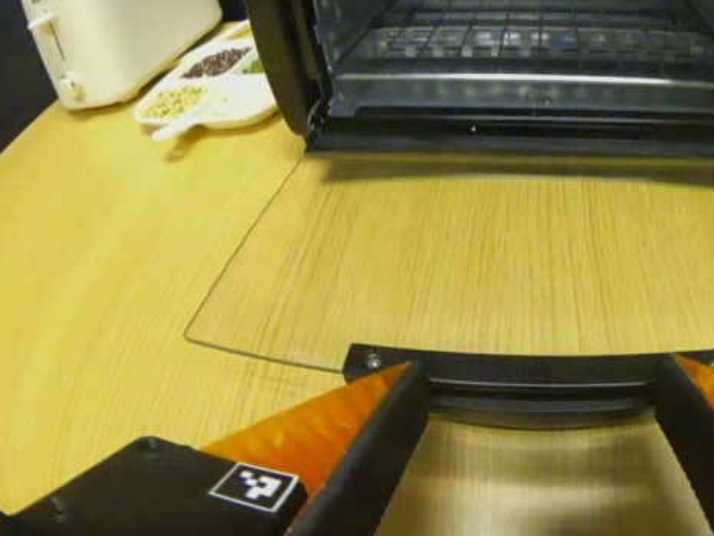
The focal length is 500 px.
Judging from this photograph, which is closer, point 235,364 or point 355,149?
point 235,364

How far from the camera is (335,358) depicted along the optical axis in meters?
0.21

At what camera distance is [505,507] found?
155 mm

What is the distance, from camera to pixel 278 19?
22.2cm

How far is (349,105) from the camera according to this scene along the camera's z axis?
0.27m

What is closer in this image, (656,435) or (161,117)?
(656,435)

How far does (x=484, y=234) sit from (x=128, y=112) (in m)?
0.36

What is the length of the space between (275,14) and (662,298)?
0.24 metres

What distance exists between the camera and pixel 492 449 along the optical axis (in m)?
0.17

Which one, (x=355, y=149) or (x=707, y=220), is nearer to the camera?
(x=707, y=220)

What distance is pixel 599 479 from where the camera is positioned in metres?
0.15

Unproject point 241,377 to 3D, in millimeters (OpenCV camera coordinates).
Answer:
(-56, 57, 218)

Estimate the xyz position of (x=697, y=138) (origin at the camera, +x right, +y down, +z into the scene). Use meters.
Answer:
(0.174, -0.072, 0.199)

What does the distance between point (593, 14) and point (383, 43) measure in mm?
169

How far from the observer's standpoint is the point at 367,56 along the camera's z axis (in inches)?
11.12

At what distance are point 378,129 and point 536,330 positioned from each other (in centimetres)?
14.8

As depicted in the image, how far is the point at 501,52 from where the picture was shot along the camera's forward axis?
0.860 ft
